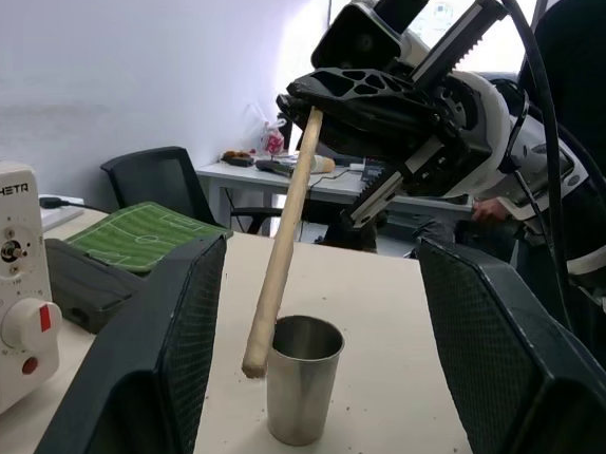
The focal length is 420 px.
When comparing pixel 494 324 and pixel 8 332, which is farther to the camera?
pixel 8 332

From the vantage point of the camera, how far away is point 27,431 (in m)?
0.29

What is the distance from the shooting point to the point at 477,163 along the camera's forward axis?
206 mm

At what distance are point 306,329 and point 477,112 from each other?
8.10 inches

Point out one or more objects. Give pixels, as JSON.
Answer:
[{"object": "person", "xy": [579, 97]}]

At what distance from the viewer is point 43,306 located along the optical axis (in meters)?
0.28

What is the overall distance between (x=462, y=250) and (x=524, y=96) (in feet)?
0.68

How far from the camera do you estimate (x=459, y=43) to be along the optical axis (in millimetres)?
201

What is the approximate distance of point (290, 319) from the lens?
335 mm

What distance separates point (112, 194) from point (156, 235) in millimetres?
366

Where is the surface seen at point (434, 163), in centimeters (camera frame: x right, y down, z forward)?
(6.3, -3.1, 20.2)

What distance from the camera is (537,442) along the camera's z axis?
64 millimetres

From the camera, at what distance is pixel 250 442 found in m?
0.31

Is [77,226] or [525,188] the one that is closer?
[525,188]

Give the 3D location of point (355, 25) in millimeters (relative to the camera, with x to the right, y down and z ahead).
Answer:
(28, -108, 222)

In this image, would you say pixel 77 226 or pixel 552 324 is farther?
pixel 77 226

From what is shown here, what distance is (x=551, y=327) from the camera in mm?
65

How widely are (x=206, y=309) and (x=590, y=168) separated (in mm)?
273
